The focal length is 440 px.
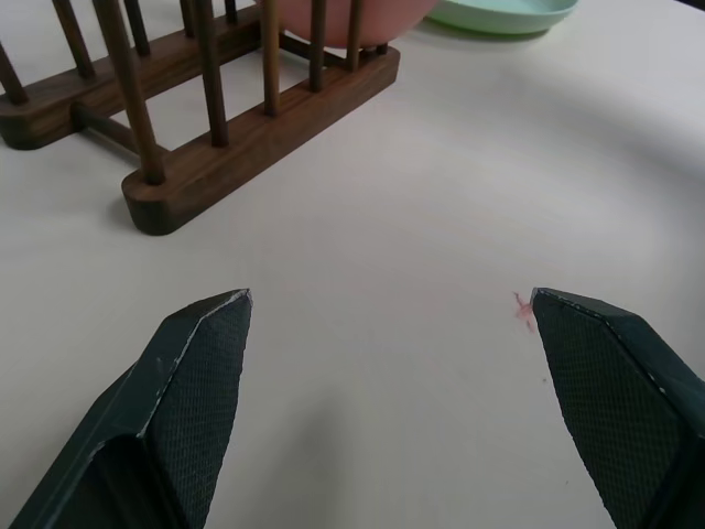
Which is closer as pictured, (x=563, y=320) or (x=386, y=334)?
(x=563, y=320)

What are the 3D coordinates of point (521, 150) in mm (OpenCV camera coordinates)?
(100, -69, 256)

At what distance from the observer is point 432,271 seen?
18.4 cm

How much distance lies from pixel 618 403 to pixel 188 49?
28.9cm

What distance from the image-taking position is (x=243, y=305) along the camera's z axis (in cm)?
10.0

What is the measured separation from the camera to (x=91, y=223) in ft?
0.60

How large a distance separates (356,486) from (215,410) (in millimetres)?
64

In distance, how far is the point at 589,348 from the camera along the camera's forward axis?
78mm

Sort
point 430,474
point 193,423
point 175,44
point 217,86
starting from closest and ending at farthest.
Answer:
point 193,423
point 430,474
point 217,86
point 175,44

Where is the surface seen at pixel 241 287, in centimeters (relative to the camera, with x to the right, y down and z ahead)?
(-4.3, 0.8, 16.8)

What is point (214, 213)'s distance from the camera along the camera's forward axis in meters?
0.20

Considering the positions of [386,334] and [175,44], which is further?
[175,44]

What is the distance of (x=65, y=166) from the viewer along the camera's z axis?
0.674 feet

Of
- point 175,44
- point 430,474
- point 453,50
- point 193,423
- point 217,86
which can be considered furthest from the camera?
point 453,50

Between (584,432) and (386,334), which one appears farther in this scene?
(386,334)

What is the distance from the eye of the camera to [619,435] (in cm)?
7.0

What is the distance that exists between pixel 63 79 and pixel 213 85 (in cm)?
10.7

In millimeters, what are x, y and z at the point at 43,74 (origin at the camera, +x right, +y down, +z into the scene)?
(-185, -115, 256)

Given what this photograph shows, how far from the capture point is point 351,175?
0.23m

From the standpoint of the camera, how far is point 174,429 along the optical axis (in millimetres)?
63

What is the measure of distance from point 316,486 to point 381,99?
0.24 metres

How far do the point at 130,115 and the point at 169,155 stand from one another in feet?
0.12

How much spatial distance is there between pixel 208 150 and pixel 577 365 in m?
0.18
